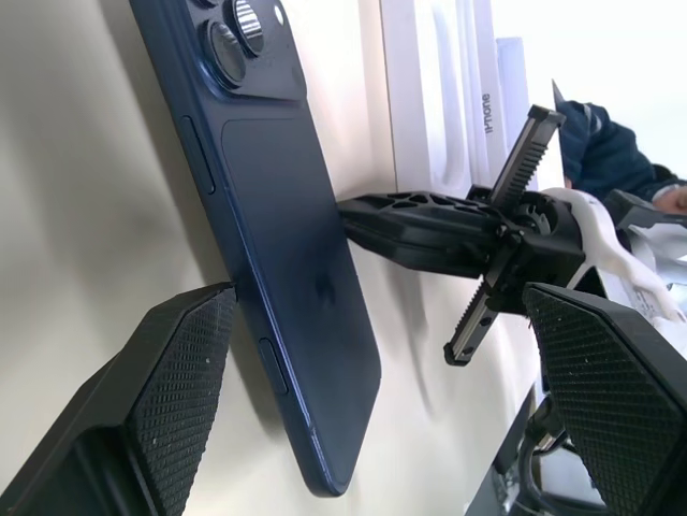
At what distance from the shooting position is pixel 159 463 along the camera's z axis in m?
0.062

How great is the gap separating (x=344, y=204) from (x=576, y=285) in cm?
10.0

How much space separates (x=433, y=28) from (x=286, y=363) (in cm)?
24.3

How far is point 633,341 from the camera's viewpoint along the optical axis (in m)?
0.068

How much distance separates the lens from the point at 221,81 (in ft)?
0.340

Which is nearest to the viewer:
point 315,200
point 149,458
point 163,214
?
point 149,458

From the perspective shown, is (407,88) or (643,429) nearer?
(643,429)

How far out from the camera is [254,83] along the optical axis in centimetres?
11.6

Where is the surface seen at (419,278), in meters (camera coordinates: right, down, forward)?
(0.044, 0.012, 0.245)

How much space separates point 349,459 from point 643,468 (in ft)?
0.291

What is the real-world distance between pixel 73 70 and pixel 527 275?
0.165 meters

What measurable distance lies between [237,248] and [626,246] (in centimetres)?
18.3

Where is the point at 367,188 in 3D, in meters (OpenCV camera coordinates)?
(0.012, -0.034, 0.208)

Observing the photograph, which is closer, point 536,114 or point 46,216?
point 46,216

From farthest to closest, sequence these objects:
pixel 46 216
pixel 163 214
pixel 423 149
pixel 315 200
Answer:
pixel 423 149
pixel 315 200
pixel 163 214
pixel 46 216

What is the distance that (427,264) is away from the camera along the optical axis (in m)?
0.179

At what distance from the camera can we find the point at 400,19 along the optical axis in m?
0.225

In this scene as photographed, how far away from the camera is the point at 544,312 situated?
0.314 feet

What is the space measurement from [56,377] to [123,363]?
0.046 metres

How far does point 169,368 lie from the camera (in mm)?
67

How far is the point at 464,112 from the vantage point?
0.308m

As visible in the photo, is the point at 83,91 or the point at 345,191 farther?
the point at 345,191

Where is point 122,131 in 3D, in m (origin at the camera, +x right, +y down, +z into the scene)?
(-0.057, -0.033, 0.110)
